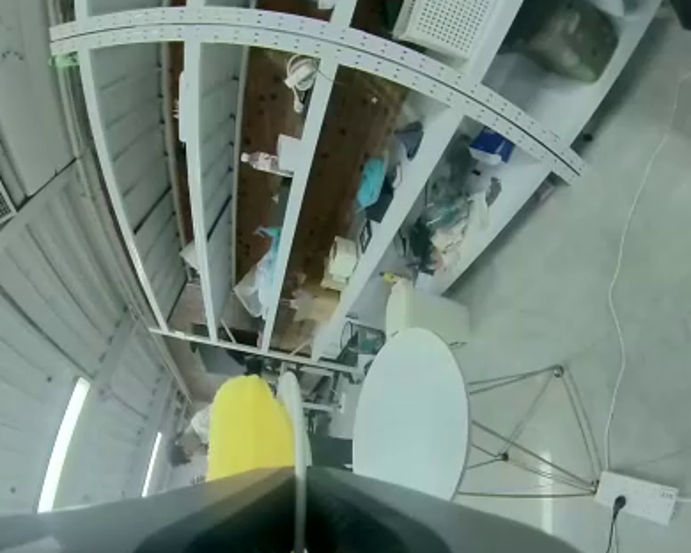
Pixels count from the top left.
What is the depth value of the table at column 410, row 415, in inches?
Approx. 21.2 inches
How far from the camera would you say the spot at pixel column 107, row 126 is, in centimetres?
Approx. 79.3 centimetres
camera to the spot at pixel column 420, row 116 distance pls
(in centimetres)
Approx. 103.7 centimetres
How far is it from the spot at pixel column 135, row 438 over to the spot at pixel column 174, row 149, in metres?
Approx. 3.997 metres
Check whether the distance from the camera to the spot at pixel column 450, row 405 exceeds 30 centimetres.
Yes
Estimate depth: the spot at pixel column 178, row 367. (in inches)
Approx. 139.9 inches
